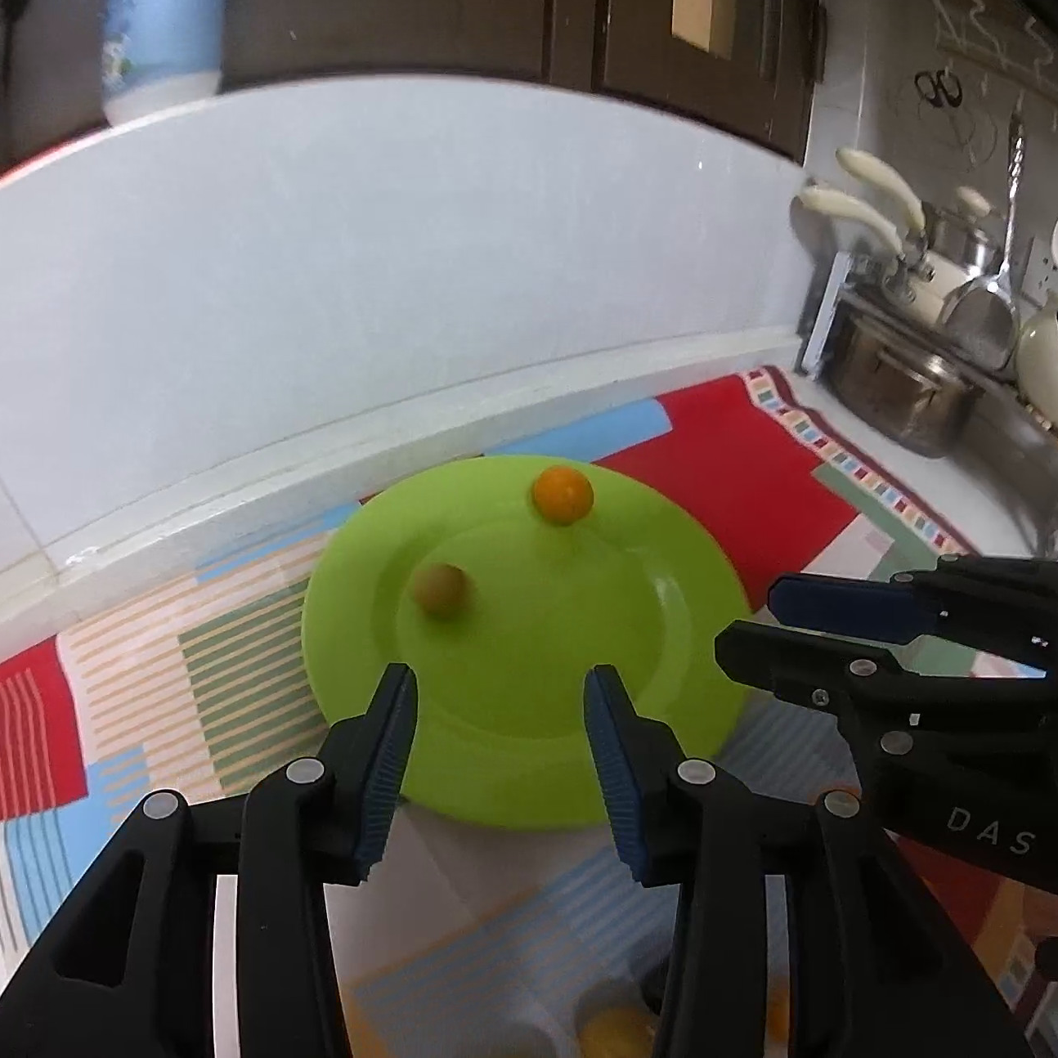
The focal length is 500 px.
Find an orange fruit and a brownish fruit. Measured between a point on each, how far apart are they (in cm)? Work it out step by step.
Orange fruit: at (564, 495), depth ~ 27.7 cm
Brownish fruit: at (439, 589), depth ~ 22.8 cm
Offset in the image plane ~ 8.0 cm
Depth offset = 27.7 - 22.8 = 4.9 cm
Total distance = sqrt(offset in the image plane**2 + depth offset**2) = sqrt(8.0**2 + 4.9**2) = 9.4 cm
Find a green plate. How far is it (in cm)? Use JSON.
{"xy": [670, 617], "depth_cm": 24.3}
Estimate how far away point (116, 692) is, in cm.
19.7
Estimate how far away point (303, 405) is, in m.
0.24
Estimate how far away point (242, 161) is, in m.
0.14
